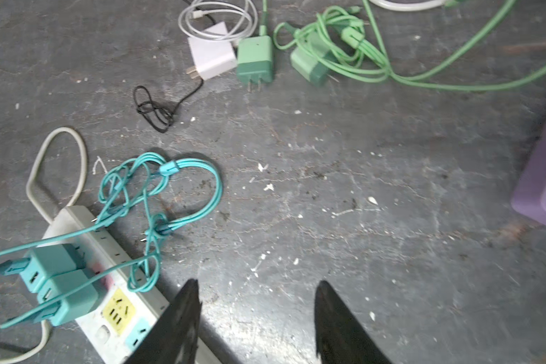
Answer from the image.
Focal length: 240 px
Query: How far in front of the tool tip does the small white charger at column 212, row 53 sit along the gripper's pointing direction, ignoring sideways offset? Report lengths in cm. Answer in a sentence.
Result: Depth-wise, along the approach, the small white charger at column 212, row 53 lies in front of the fingers by 24.8 cm.
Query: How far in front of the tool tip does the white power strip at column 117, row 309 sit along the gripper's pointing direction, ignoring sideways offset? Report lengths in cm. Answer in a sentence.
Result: Depth-wise, along the approach, the white power strip at column 117, row 309 lies in front of the fingers by 10.4 cm.
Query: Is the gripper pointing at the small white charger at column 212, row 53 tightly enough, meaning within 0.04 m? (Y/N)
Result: N.
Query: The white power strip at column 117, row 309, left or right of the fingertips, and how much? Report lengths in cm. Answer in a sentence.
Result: The off-center distance of the white power strip at column 117, row 309 from the gripper centerline is 15.6 cm left.
